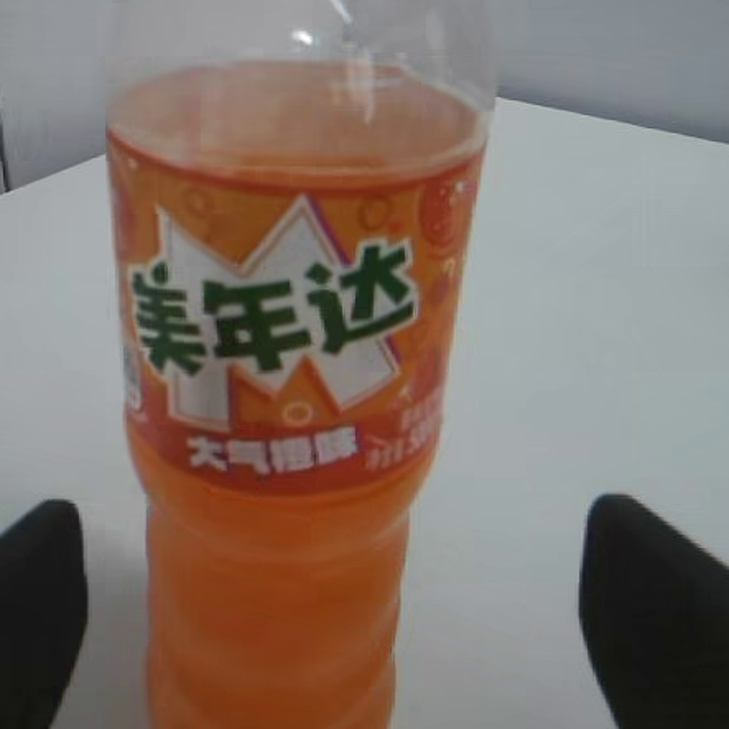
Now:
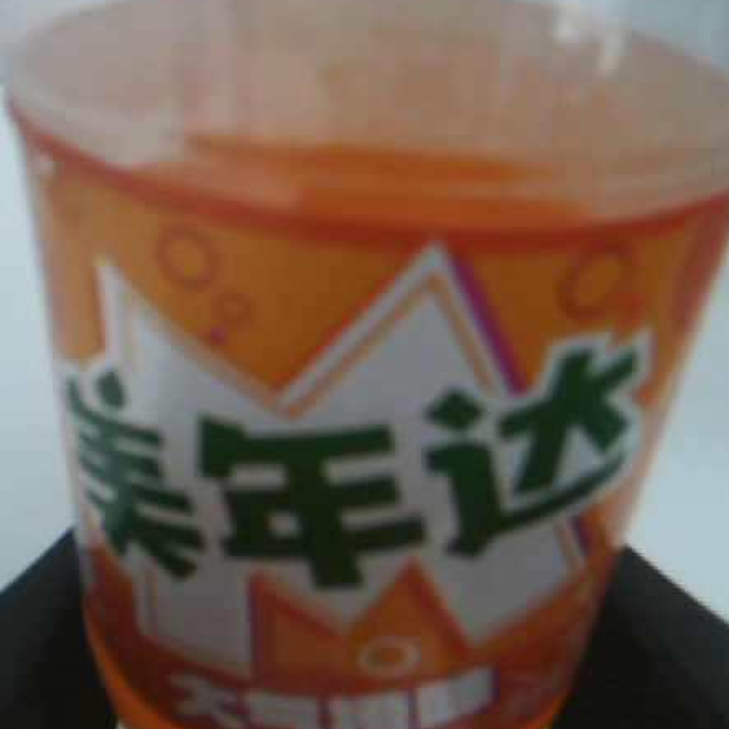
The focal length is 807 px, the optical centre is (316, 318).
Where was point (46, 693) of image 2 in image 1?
on the gripper
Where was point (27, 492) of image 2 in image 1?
hidden
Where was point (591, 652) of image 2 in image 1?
on the gripper
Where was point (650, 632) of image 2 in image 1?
on the gripper
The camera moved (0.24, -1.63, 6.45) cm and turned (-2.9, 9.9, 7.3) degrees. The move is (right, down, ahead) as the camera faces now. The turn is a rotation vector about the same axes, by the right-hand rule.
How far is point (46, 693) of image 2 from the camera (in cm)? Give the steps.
Match in image 1: it moves with the camera, so can't triangulate
Estimated depth ≈ 8.2 cm
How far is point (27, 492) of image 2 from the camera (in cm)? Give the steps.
Match in image 1: hidden, so can't triangulate
Estimated depth ≈ 22.0 cm
